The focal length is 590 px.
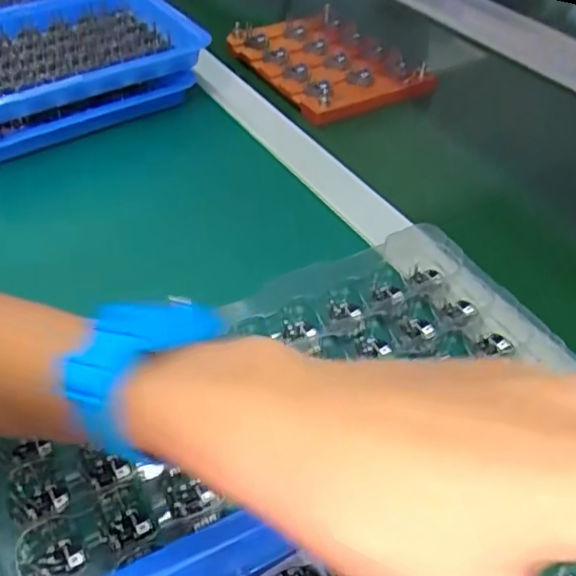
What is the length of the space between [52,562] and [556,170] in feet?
3.265

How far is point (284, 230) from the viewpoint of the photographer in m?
0.707

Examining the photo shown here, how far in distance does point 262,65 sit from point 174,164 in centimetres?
14.0

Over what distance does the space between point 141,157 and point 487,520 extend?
48.1cm

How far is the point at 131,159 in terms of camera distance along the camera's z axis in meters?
0.560

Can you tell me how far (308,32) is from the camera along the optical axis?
0.639 meters

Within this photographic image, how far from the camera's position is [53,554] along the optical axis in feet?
0.890

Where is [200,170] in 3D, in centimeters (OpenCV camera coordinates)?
(-8.6, -11.6, 58.5)

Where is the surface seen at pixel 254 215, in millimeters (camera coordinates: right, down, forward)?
(-38, -83, 677)

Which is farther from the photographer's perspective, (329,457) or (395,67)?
(395,67)

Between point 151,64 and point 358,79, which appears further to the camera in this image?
point 358,79

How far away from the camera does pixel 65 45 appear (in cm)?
55.4

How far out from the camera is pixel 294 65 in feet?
1.989

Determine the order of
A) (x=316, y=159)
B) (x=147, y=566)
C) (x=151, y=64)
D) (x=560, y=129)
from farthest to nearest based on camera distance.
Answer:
1. (x=560, y=129)
2. (x=316, y=159)
3. (x=151, y=64)
4. (x=147, y=566)

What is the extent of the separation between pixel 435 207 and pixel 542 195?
0.225m

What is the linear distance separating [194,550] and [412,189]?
0.718m

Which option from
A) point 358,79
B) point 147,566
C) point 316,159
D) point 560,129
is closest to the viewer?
point 147,566

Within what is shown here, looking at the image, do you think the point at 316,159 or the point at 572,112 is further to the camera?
the point at 572,112

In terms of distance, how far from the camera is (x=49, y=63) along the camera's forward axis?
51.2cm

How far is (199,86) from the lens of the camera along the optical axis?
535mm

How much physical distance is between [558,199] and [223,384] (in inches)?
39.69

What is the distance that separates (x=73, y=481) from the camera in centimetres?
28.2

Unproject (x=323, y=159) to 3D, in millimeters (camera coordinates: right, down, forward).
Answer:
(42, -154, 706)
